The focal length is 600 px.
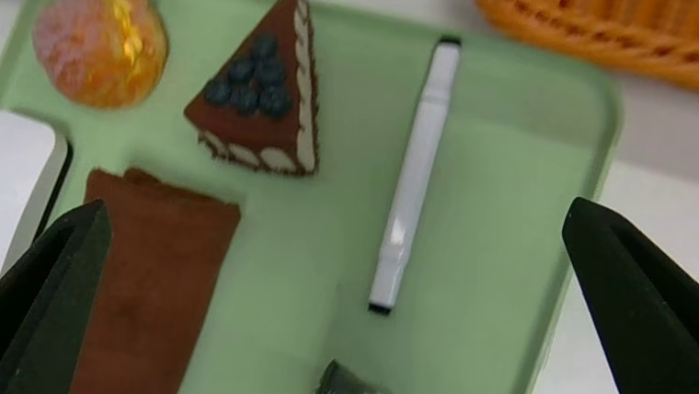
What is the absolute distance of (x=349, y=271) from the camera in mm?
332

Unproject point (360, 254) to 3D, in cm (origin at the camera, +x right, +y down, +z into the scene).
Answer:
(0.5, 3.2, 33.4)

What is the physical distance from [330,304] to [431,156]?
9.9 centimetres

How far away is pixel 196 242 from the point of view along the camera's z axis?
30.7 centimetres

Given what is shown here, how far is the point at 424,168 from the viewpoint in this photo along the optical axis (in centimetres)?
34.0

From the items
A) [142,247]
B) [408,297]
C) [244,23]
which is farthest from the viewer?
[244,23]

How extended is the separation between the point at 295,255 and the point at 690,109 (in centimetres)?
22.0

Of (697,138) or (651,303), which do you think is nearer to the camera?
(651,303)

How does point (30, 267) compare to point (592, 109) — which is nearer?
point (30, 267)

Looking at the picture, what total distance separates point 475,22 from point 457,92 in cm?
4.5

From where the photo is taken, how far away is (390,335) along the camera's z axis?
319 millimetres

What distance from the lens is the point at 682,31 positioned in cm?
32.9

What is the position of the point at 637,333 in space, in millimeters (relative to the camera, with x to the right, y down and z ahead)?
(47, 23, 103)

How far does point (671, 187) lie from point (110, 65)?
309mm

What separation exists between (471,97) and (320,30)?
3.96 inches

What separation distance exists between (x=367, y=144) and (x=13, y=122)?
0.736ft

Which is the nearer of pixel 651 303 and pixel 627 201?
pixel 651 303

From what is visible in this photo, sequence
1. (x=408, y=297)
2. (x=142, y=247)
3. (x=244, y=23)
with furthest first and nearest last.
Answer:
(x=244, y=23) → (x=408, y=297) → (x=142, y=247)

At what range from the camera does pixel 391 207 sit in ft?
1.110

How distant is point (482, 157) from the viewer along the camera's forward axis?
33.9 cm

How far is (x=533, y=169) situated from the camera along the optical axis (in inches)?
13.11

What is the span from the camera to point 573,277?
0.319 m

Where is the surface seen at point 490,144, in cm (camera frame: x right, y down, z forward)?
(7.5, -2.8, 34.0)
